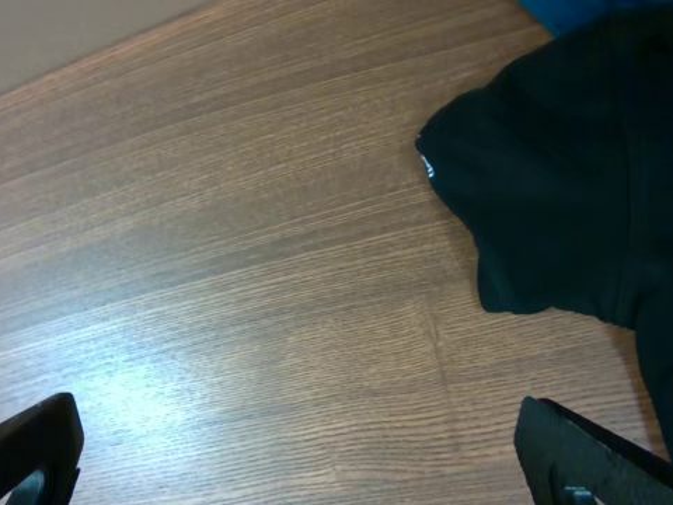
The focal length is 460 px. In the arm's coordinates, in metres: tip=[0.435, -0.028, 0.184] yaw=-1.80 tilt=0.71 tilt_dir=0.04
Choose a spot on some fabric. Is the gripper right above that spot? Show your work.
Fabric: pixel (590, 156)
Spot straight below the gripper: (381, 386)
Error right in the image ≈ 0.125 m
Error up in the image ≈ 0.129 m
Image right, in the arm's axes = (cos(yaw), sin(yaw)) = (cos(-1.80), sin(-1.80)) = (-0.227, -0.974)
Image up, in the arm's axes = (-sin(yaw), cos(yaw)) = (0.974, -0.227)
Move = error right × image right + error up × image up = 0.125 × (-0.227, -0.974) + 0.129 × (0.974, -0.227) = (0.097, -0.151) m
New position = tip + move = (0.435, -0.028) + (0.097, -0.151) = (0.532, -0.179) m
Distance to move = √(0.097² + (-0.151)²) = 0.179 m
Lined up (within 0.02 m)? 0.179 ≥ 0.02, so no
